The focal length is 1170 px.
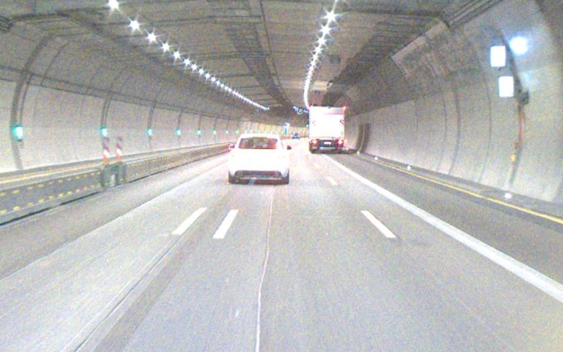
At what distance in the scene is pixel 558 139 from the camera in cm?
2656

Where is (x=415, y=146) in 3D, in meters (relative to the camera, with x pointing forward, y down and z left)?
(54.96, -1.33, -6.27)

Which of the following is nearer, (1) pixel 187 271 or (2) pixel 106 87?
(1) pixel 187 271

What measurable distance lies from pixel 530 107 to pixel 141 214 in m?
12.0

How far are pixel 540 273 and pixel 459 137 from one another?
2861cm

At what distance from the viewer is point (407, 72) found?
174ft

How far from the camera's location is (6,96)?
40019 millimetres

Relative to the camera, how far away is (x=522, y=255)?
15.2m

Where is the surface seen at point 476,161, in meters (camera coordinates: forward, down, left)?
(37.19, -0.46, -6.20)

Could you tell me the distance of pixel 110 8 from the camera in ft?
115

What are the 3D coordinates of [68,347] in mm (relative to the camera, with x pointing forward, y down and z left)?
(8482, 1167, 1523)

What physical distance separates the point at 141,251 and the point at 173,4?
69.4ft

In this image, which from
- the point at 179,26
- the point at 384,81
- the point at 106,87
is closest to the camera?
the point at 179,26

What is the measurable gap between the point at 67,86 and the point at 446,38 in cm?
1854

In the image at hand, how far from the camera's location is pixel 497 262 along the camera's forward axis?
561 inches

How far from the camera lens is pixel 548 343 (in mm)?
8718

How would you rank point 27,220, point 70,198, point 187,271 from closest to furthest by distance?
point 187,271, point 27,220, point 70,198

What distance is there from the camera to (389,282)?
40.4ft

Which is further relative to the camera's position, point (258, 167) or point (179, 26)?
point (179, 26)

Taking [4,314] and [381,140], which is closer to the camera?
[4,314]

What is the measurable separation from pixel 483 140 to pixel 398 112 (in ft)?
90.0

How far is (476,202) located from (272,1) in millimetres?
11090

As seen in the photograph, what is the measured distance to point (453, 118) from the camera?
4330 centimetres
